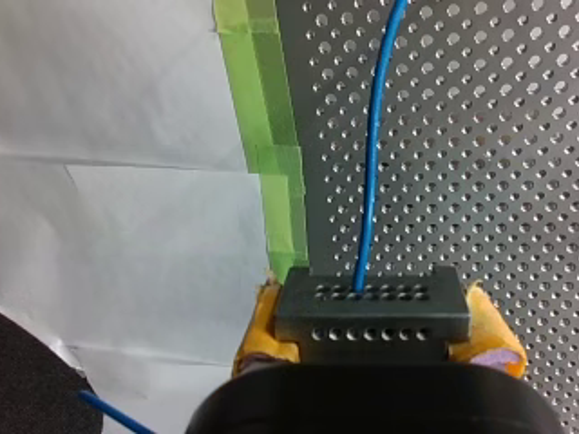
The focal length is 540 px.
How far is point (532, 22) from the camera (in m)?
0.398
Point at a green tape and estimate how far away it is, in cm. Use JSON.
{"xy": [263, 143], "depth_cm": 47.5}
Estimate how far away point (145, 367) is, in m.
0.654
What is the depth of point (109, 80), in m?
0.473
